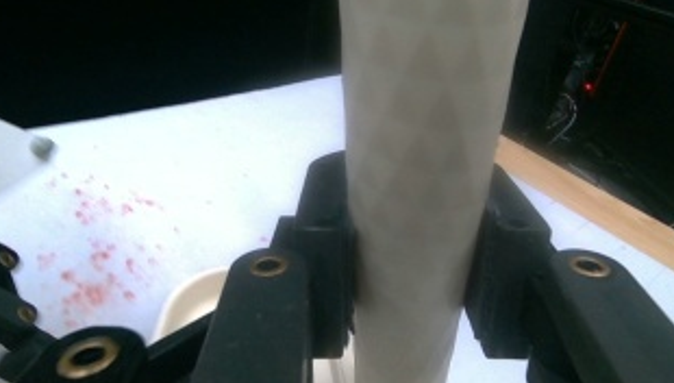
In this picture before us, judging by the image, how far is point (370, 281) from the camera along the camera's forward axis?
8.8cm

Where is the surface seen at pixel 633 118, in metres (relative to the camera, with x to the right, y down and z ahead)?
(1.052, -0.258, 1.602)

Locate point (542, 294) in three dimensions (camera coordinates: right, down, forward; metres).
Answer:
(0.032, 0.016, 0.073)

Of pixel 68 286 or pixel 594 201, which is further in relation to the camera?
pixel 594 201

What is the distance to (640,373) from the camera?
5.1 centimetres

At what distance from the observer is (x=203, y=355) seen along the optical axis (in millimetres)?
57

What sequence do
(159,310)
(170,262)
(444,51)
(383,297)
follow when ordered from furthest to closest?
(170,262) → (159,310) → (383,297) → (444,51)

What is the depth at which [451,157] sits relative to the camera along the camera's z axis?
0.226ft

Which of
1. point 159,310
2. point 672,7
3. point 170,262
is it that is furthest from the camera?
point 672,7

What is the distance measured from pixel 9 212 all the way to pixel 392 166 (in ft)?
0.987

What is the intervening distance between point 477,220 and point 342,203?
0.96 inches

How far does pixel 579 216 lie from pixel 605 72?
1610 millimetres

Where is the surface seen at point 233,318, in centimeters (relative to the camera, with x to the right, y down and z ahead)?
(-1.3, 1.7, 6.3)

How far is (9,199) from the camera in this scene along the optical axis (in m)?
0.301

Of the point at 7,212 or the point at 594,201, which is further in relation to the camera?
the point at 594,201

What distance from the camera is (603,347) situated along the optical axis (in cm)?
5.5

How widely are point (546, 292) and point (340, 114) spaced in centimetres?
40.2

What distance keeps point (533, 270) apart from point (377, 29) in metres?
0.047

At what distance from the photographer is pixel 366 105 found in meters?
0.069

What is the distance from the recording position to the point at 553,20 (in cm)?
131.2

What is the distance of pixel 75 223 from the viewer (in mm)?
291

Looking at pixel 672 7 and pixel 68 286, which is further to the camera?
pixel 672 7

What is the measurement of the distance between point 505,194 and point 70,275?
0.247 metres
